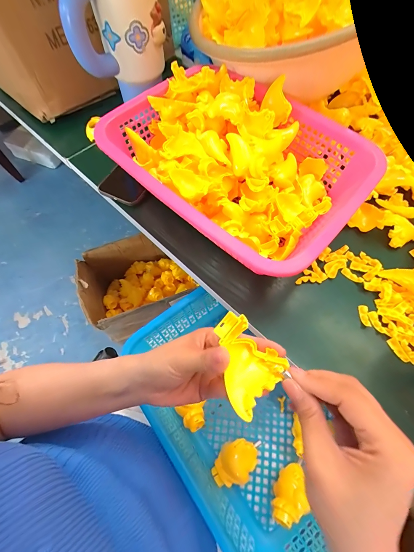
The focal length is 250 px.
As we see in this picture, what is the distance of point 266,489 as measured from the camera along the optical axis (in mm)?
359

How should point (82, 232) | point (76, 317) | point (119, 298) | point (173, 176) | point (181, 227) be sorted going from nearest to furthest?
1. point (173, 176)
2. point (181, 227)
3. point (119, 298)
4. point (76, 317)
5. point (82, 232)

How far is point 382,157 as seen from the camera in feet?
1.071

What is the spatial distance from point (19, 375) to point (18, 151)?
182.4cm

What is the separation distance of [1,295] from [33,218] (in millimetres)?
501

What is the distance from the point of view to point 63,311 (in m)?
1.186

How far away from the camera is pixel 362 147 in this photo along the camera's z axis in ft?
1.145

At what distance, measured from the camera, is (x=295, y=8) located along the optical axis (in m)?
0.388

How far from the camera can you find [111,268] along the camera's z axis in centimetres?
96.1

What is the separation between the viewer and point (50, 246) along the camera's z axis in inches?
54.50

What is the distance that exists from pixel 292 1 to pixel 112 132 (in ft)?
1.093

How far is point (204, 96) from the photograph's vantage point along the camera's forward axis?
1.329 ft

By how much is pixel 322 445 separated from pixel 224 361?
8.4cm

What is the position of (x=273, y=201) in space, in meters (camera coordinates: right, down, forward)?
(0.096, -0.106, 0.363)

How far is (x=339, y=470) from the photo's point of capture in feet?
0.530

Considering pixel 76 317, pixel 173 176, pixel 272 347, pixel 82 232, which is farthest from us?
pixel 82 232

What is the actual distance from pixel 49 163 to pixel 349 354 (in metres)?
1.914

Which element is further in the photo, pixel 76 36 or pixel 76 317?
pixel 76 317

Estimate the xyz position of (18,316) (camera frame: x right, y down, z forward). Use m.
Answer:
(-0.853, 0.182, 1.146)

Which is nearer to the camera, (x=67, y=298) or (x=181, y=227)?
(x=181, y=227)

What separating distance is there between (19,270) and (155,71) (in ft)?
3.934

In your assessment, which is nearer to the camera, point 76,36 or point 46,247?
point 76,36

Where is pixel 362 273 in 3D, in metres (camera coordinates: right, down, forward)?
(0.218, -0.003, 0.355)
